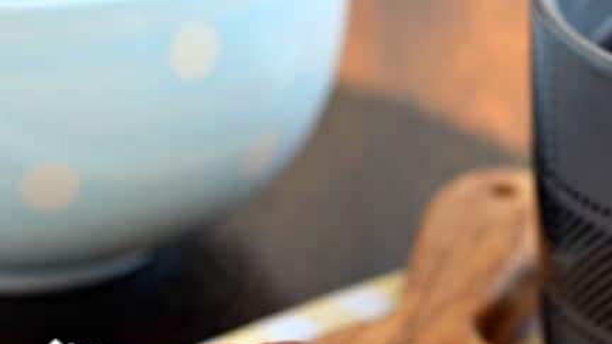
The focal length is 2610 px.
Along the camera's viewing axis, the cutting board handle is 541 mm out.
